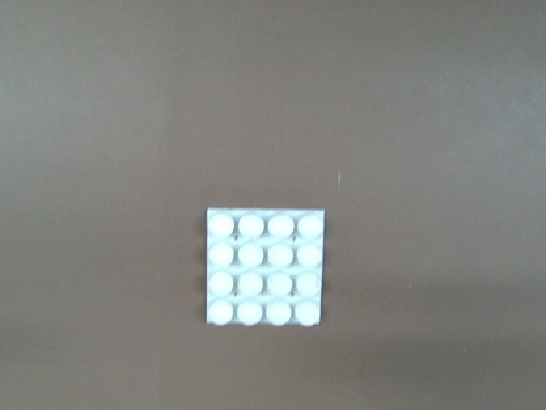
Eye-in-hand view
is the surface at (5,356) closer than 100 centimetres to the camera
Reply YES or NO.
YES.
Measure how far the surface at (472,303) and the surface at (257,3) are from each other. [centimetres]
Around 40.3 centimetres.
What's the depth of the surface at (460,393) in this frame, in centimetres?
Around 58.4 centimetres.
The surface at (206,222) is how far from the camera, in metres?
Around 0.555 metres.
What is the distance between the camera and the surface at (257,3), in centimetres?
Around 54.4 centimetres.
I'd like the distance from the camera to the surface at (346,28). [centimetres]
Around 55.2 centimetres.
